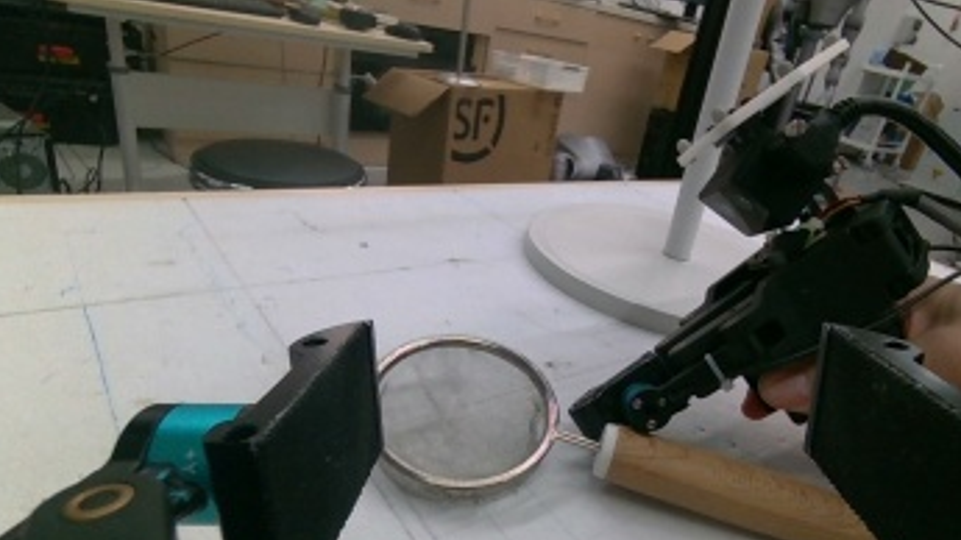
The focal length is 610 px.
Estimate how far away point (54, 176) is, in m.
1.39
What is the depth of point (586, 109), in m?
3.12
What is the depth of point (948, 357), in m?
0.21
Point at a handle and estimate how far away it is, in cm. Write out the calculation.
Location: (728, 491)
Edges: (742, 528), (760, 470)
Size in pixels = sqrt((760 - 742)**2 + (528 - 470)**2) = 61 px
Actual size ~ 2.1 cm
Depth = focal length * actual size / size in pixels = 610 * 2.1 / 61 = 21.0 cm
